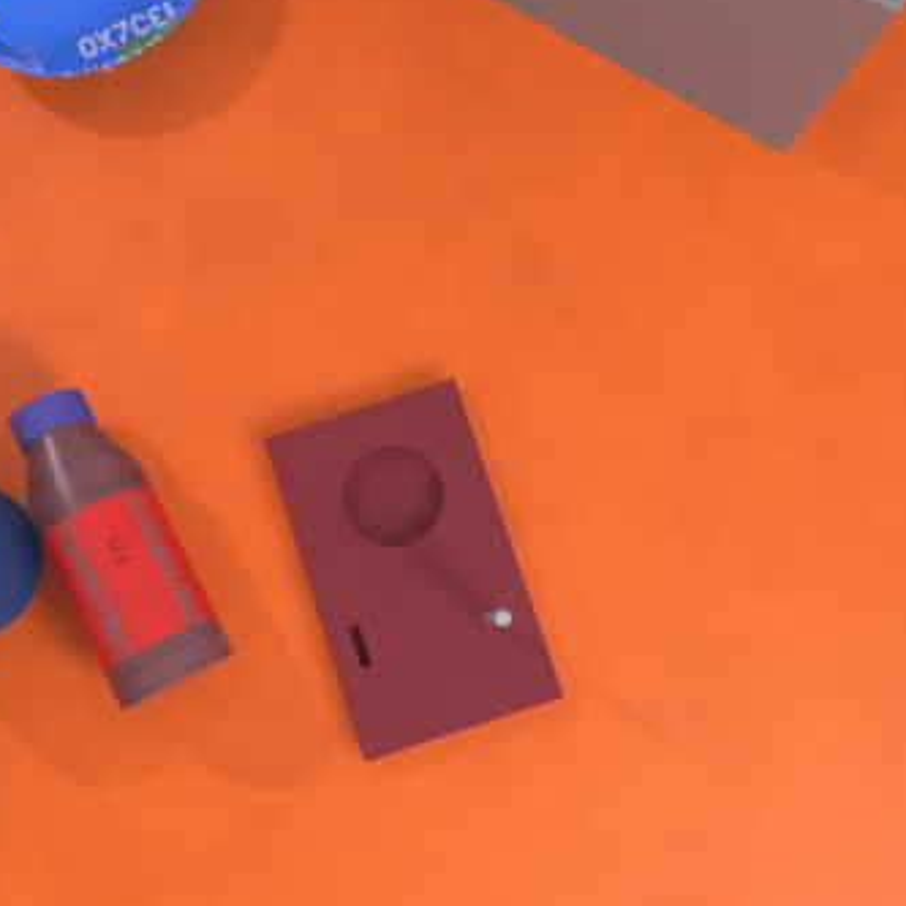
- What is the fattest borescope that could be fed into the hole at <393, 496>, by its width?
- 0.04 m
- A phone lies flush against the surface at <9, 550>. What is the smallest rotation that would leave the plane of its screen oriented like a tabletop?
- 89 deg
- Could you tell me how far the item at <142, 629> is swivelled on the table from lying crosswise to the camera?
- 61 deg
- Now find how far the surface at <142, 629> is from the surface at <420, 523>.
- 0.11 m
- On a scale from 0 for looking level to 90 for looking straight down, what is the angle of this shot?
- 80 deg
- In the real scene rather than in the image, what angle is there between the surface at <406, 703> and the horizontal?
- 0 deg
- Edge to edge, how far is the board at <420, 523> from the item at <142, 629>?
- 0.03 m
